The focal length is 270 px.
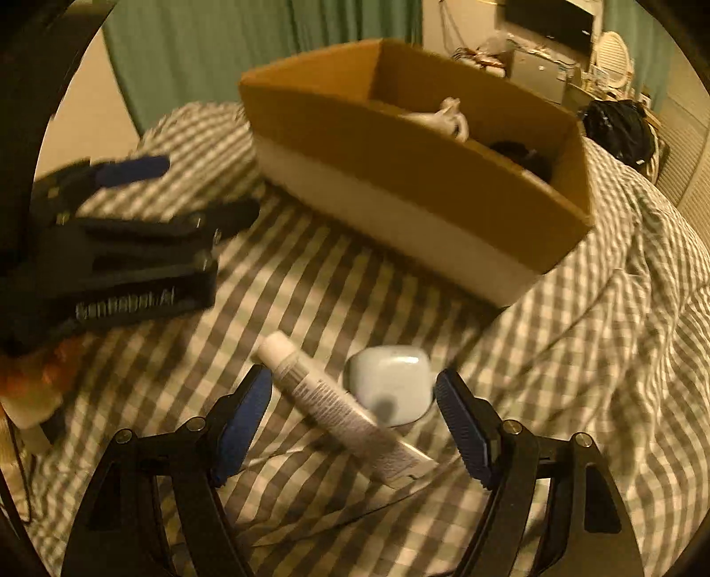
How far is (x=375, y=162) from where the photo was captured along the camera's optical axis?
12.6 centimetres

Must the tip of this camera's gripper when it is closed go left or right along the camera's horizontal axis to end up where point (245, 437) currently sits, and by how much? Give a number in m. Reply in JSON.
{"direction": "left", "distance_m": 0.040}

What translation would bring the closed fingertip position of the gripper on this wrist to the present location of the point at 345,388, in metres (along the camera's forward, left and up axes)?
(0.024, 0.006, -0.016)

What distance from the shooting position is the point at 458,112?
0.727ft

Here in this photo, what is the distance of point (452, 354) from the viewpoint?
0.17 m

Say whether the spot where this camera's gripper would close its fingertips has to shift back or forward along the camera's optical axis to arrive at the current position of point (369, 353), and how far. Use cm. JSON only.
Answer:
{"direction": "forward", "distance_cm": 2.9}

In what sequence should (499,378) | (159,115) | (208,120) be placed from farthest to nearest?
(159,115) → (208,120) → (499,378)

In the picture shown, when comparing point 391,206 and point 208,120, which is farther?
point 208,120

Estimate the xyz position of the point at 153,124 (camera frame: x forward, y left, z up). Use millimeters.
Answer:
(605, 697, 599)

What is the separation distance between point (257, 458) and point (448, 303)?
164 millimetres

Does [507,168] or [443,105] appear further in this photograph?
[443,105]

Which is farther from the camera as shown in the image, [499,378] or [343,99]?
[499,378]

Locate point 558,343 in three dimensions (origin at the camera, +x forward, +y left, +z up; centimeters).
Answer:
(15.1, -14.2, -3.1)

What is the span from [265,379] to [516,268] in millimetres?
134

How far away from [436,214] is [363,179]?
0.04m

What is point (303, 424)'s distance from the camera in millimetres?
149

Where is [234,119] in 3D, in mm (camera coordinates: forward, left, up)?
(324, 184, 274)

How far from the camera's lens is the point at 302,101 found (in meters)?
0.12

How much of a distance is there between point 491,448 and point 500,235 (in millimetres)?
96

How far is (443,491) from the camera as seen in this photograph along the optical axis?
0.379 feet

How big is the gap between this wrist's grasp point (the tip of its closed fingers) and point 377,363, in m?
0.03

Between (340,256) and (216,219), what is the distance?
3.93 inches

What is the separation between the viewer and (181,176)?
8.98 inches

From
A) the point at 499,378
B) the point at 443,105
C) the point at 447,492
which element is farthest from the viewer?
the point at 443,105

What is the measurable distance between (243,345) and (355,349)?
0.07 m

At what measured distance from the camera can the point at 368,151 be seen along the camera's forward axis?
0.12 metres

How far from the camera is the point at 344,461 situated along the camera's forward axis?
0.14 m
